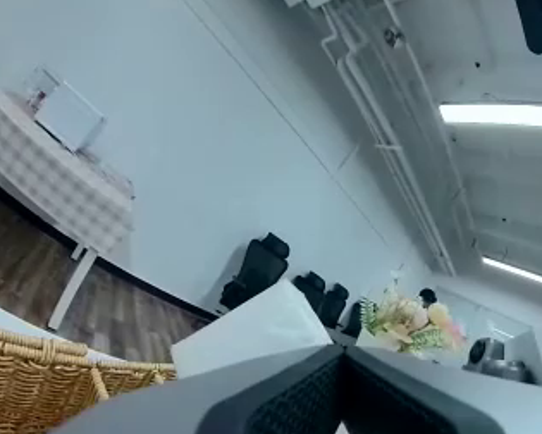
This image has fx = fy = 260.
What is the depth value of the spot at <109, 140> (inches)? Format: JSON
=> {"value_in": 75.8}
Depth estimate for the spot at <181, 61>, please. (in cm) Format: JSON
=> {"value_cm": 202.1}
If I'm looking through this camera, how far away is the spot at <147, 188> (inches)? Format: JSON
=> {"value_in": 84.3}
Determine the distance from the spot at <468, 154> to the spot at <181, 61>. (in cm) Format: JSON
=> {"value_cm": 366.3}
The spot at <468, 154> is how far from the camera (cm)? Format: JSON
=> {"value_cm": 293.6}
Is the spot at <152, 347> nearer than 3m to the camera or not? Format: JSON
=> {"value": true}
